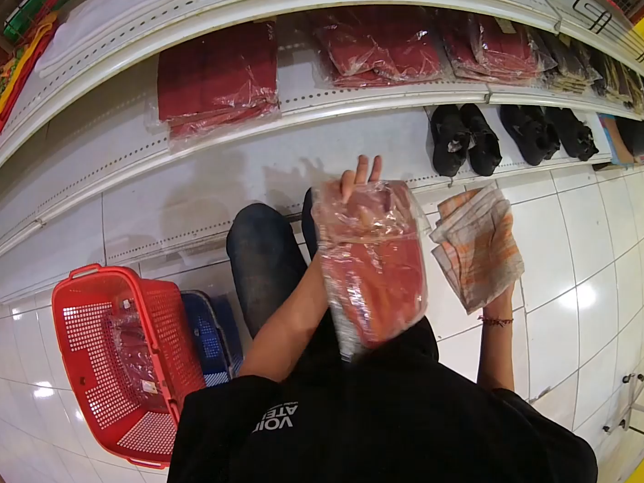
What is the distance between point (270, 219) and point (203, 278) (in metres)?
0.427

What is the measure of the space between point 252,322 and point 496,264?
44.2 cm

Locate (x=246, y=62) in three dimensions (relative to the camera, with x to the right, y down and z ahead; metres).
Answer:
(-0.115, -0.270, 0.352)

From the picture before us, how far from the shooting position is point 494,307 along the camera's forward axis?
15.06 inches

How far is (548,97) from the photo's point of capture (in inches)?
17.12

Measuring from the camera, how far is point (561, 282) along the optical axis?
32.88 inches

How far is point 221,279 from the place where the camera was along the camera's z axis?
83.3cm

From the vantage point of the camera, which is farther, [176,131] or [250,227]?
[250,227]

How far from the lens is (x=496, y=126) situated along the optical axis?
69.8cm

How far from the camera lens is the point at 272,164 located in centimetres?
68.6

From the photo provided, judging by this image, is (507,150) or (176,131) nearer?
(176,131)

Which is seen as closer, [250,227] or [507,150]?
[250,227]

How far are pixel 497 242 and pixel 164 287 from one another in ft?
2.017

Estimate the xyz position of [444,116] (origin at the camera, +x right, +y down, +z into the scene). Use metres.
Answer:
(0.342, -0.353, 0.687)

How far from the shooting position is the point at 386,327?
363 mm

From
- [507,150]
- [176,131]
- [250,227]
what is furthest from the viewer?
[507,150]

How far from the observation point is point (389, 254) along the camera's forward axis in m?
0.384

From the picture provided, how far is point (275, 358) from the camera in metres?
0.357

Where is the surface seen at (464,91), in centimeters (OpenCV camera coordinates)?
(26.6, -28.3, 42.7)

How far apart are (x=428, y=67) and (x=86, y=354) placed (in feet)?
2.919

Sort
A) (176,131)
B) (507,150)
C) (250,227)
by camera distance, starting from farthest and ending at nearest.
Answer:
(507,150) → (250,227) → (176,131)

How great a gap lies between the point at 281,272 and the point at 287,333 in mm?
161

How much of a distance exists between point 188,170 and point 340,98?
18.72 inches
